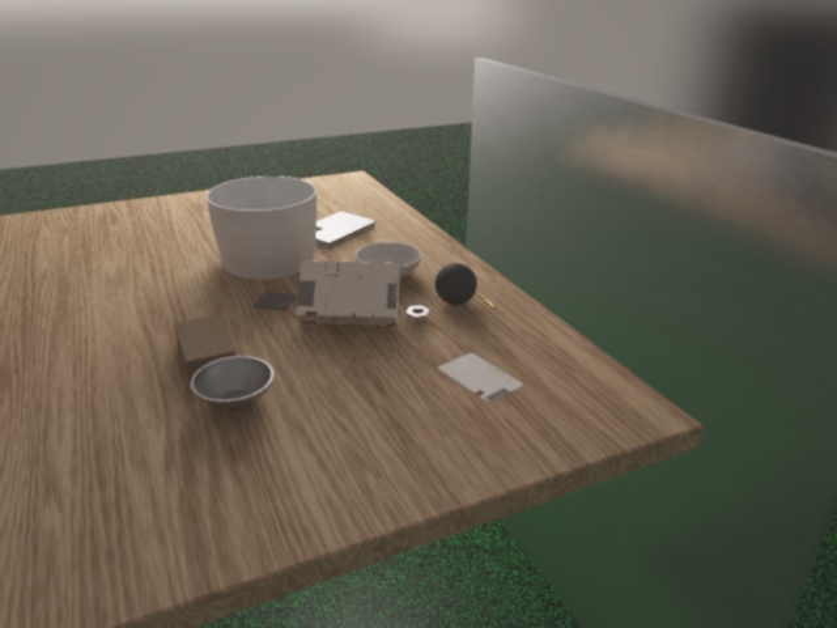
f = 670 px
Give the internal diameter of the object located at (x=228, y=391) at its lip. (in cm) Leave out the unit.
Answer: 7.9
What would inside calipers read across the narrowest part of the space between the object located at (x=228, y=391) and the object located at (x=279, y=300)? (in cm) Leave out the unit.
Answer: 16.6
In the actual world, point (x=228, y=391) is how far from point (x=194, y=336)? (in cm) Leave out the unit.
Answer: 9.3
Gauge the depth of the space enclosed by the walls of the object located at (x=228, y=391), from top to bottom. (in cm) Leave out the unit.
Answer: 2.8
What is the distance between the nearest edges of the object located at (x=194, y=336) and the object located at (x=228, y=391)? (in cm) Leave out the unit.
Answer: 1.4
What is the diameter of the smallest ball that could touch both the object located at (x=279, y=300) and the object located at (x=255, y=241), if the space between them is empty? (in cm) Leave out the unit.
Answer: 4.3
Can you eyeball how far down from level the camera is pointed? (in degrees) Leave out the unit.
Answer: 29
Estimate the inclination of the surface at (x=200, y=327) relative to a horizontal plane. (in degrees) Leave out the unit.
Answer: 0
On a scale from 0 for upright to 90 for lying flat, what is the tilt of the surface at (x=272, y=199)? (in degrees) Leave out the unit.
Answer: 4
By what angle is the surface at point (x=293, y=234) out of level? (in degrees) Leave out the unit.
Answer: 85
